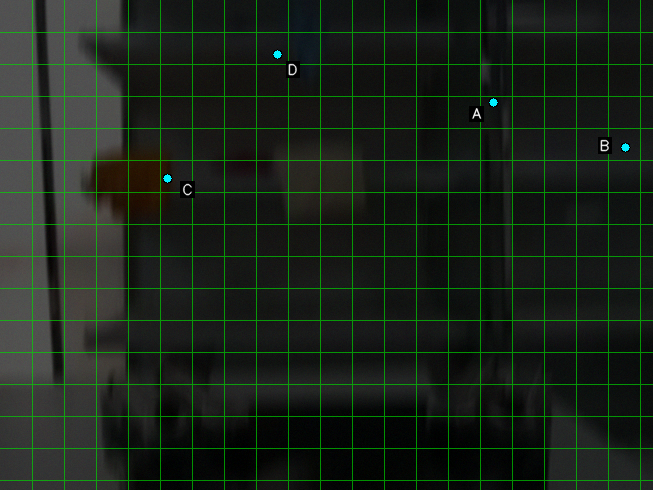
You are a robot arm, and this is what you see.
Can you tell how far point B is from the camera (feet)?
5.1 ft
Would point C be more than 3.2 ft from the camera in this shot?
yep
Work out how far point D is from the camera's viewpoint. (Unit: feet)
4.3 ft
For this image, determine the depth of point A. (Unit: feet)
3.6 ft
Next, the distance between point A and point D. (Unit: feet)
1.8 ft
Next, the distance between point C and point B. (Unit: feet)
4.3 ft
